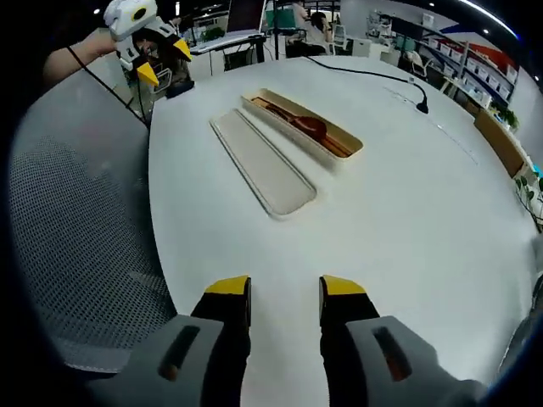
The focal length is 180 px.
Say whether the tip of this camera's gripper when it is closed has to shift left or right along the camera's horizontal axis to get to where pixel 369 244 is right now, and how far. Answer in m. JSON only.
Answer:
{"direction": "right", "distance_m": 0.071}

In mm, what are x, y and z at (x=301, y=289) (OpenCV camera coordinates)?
(16, 74, 132)

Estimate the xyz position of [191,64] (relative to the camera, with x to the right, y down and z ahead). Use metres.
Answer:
(-1.026, -1.524, 1.423)

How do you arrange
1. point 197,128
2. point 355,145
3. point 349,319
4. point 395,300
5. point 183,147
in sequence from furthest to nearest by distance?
point 197,128, point 183,147, point 355,145, point 395,300, point 349,319

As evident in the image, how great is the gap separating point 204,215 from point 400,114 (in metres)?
0.408

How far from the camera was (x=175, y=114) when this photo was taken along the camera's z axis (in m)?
0.329

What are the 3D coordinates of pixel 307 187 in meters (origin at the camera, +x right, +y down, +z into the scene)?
(0.028, -0.011, 0.189)

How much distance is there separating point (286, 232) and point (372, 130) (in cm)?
22.3

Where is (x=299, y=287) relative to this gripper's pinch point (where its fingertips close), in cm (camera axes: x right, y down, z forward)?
(0.3, 1.7, 0.6)

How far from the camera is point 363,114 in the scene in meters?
0.281

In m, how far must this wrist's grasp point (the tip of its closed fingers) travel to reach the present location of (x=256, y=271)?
0.036

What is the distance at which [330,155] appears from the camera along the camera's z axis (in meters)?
0.187

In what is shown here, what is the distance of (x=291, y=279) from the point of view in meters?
0.138

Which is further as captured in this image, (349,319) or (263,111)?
(263,111)

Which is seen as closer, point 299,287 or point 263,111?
point 299,287

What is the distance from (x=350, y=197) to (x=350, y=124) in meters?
0.149

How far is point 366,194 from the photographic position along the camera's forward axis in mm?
182

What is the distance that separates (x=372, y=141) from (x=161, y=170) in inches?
12.45

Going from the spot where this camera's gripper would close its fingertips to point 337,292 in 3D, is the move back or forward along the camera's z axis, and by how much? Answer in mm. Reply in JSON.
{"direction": "back", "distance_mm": 43}

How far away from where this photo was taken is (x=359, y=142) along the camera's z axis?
0.646 feet

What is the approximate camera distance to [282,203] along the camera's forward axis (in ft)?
0.587

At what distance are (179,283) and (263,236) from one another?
95 mm

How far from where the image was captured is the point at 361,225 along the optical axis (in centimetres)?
16.2

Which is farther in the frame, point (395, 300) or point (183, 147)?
point (183, 147)

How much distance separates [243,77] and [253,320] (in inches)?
21.79

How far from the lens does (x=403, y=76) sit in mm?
541

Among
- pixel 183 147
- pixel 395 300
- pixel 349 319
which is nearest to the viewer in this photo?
pixel 349 319
